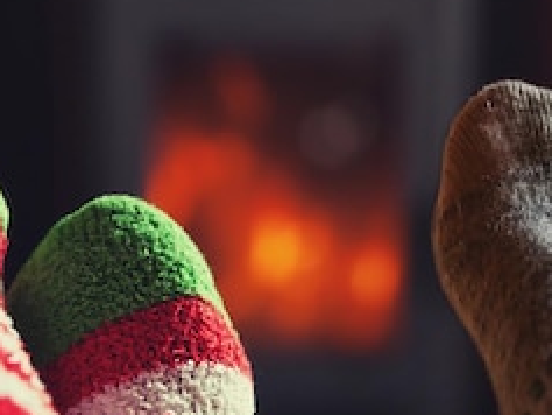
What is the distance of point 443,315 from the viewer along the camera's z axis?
1.80m

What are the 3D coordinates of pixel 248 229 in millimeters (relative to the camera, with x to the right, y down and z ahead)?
(-28, 22, 1793)

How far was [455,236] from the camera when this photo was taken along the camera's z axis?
3.45 ft

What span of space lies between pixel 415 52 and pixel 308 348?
316 mm

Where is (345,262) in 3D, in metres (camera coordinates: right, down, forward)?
(0.07, 0.06, 1.80)

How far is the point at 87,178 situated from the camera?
1762 millimetres

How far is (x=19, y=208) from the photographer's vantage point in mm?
1809

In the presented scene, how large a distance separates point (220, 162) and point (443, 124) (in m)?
0.23

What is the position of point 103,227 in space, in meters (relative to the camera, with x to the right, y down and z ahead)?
(-0.09, 0.01, 0.95)

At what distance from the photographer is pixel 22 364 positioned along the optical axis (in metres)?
0.75

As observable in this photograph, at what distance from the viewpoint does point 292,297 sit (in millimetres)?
1800

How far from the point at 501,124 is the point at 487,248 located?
109 millimetres

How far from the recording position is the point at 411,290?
1795 mm

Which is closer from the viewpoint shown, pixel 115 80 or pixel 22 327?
pixel 22 327

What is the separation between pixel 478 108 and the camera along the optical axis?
1.11 metres

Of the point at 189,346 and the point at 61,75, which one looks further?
the point at 61,75

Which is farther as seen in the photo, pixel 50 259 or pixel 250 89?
pixel 250 89

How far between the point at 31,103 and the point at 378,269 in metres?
0.39

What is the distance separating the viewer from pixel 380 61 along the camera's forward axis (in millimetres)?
1776

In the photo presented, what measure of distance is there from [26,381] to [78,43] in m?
1.06

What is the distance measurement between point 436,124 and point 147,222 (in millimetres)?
843
